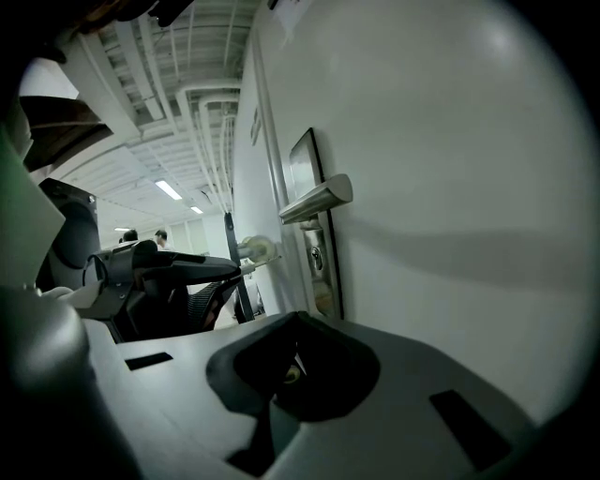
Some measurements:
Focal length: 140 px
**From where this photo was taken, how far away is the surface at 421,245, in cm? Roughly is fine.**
10 centimeters

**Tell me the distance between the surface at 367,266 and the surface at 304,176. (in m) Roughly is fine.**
0.16 meters

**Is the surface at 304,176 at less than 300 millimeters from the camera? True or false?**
true

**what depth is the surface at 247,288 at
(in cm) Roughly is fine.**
206 centimeters

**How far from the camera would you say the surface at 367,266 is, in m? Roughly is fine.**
0.16 meters

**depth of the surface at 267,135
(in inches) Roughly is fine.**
14 inches

